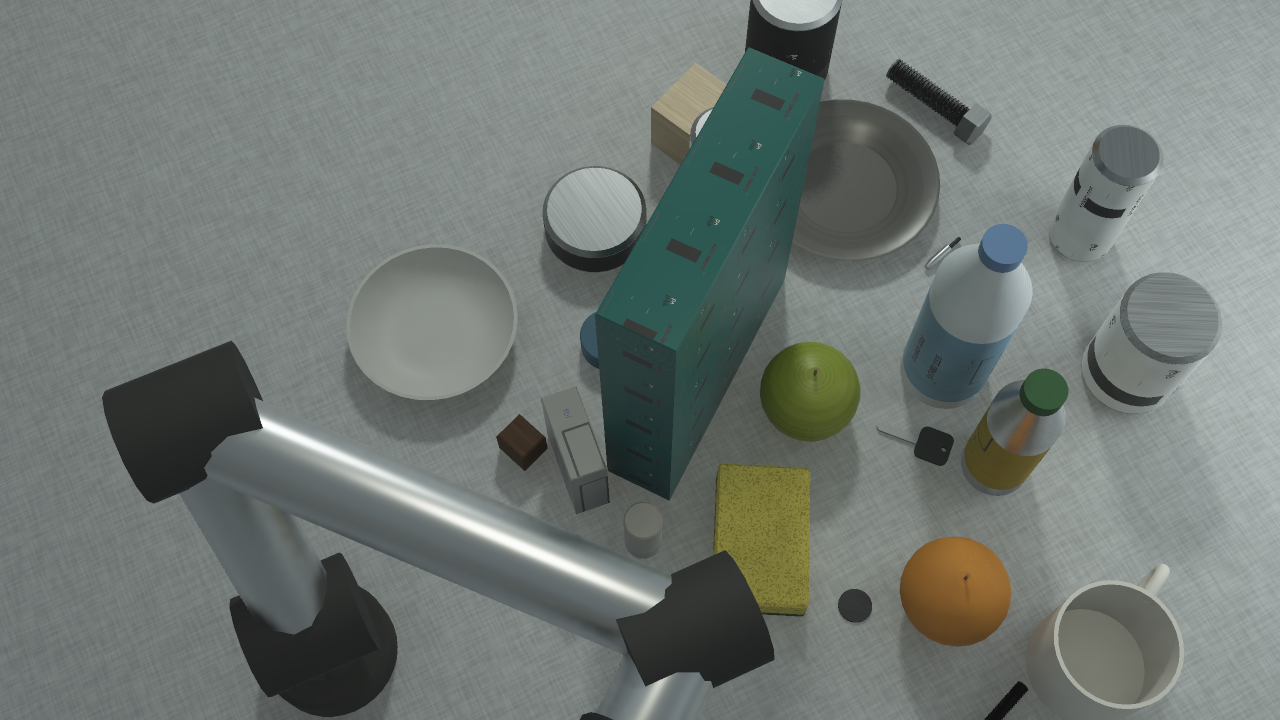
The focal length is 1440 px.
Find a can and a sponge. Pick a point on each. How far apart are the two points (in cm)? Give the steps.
Can: pixel (1151, 342), depth ≈ 104.2 cm
Sponge: pixel (766, 532), depth ≈ 107.1 cm
Gap in the image plane ≈ 31.0 cm
Depth gap = 107.1 − 104.2 = 2.9 cm
Straight-line distance = √(gap in the image plane² + depth gap²) = √(31.0² + 2.9²) = 31.1 cm
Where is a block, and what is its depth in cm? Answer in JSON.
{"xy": [522, 442], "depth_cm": 110.1}
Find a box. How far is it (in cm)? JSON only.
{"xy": [704, 272], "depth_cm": 86.1}
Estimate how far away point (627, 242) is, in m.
1.16
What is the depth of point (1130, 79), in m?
1.26
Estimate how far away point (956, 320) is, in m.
1.00
